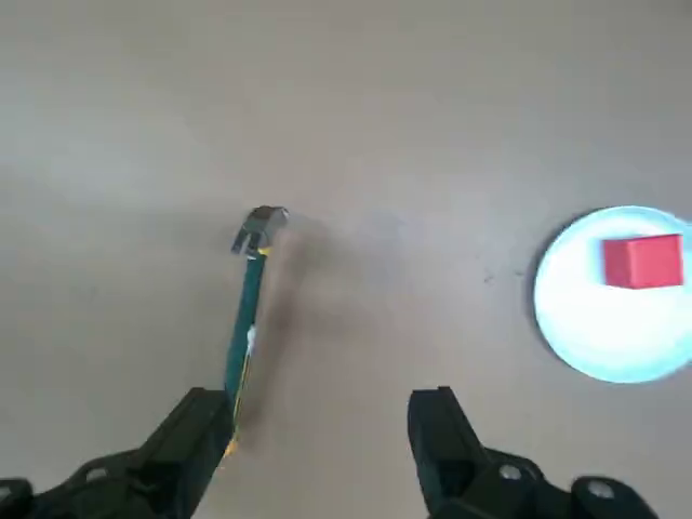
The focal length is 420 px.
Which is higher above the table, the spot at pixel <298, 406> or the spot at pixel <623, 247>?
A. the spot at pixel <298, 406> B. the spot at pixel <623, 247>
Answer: B
